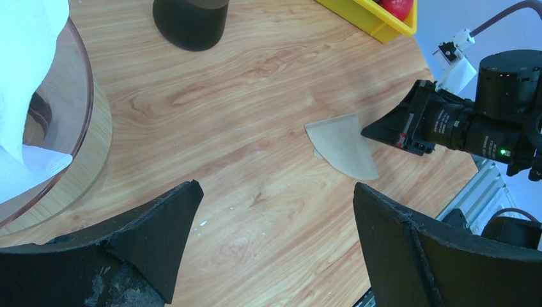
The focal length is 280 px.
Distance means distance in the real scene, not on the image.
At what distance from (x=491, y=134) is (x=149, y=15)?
430mm

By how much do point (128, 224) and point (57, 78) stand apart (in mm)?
62

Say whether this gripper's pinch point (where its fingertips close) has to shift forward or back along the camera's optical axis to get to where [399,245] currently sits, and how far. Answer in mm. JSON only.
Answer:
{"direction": "back", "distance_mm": 55}

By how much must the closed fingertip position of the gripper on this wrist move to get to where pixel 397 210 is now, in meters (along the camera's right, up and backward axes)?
(0.046, -0.003, 0.047)

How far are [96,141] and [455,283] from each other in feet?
0.60

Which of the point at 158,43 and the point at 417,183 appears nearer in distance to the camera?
the point at 158,43

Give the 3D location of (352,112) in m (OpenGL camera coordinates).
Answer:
(0.130, 0.074, -0.471)

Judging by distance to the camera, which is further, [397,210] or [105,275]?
[397,210]

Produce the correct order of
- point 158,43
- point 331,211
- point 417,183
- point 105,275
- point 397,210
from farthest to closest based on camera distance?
point 417,183
point 331,211
point 158,43
point 397,210
point 105,275

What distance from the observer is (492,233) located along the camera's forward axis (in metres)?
0.40

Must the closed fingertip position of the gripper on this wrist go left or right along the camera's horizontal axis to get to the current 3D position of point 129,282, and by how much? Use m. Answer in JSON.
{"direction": "left", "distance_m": 0.043}

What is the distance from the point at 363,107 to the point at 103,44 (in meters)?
0.40

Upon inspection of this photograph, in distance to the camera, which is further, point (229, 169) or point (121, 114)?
point (229, 169)

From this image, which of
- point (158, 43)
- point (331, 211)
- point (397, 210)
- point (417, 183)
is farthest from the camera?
point (417, 183)

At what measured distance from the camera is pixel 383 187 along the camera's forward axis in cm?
46.8

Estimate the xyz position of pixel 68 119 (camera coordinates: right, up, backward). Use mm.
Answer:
(-77, 14, -101)

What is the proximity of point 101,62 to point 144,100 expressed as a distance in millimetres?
61

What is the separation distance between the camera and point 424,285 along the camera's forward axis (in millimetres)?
78

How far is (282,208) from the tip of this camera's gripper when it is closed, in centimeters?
23.0

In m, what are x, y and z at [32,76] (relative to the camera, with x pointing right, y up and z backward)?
(-0.077, 0.025, -0.087)

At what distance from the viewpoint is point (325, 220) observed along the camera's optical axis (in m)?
0.40

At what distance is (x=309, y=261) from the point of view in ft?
1.23

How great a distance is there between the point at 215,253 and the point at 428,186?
0.42 meters

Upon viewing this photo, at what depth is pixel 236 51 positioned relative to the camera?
1.282 ft

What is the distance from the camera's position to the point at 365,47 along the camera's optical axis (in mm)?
524

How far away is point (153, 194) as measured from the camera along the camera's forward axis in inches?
11.95

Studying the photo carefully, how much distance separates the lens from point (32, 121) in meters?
0.12
